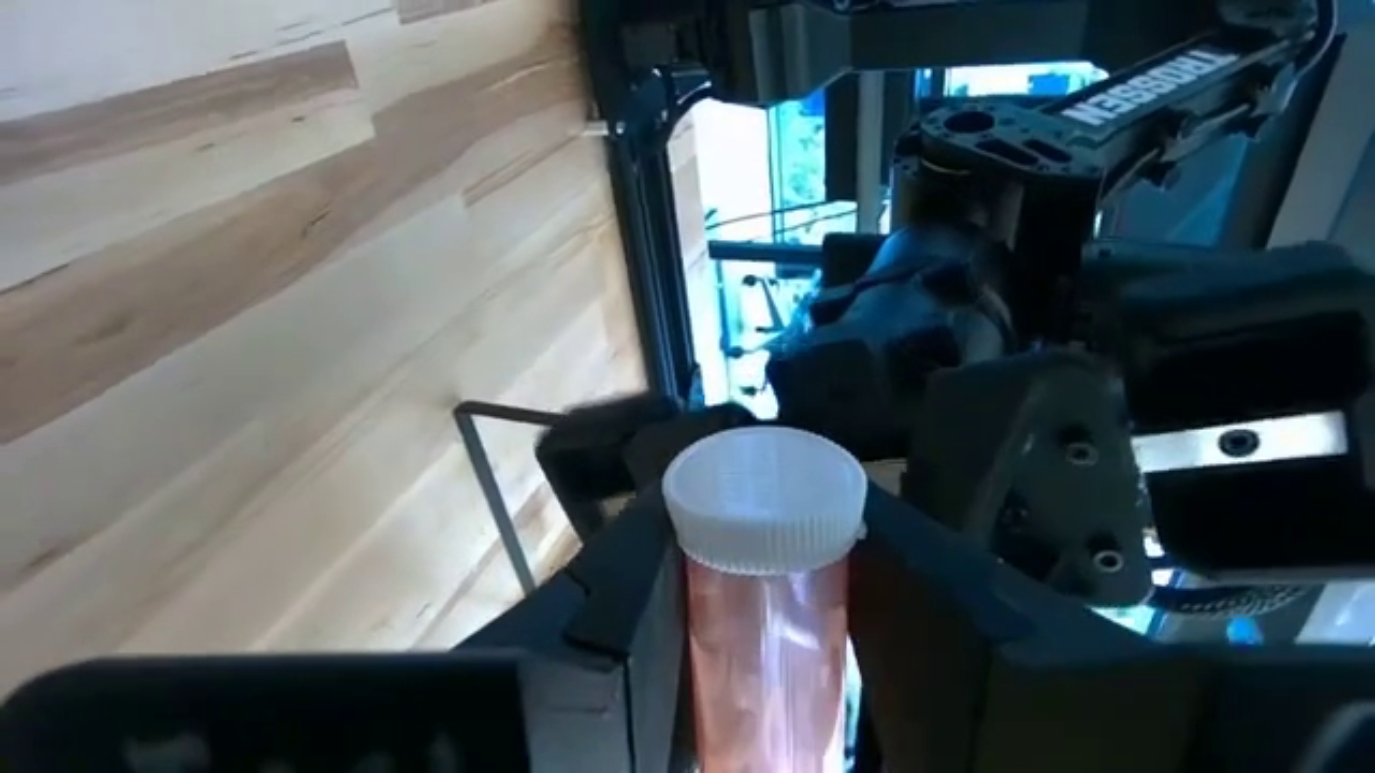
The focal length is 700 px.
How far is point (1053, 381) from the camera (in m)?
0.133
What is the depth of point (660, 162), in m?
0.603
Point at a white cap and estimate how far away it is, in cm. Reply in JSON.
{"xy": [765, 499], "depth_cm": 8.7}
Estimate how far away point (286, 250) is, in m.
0.305
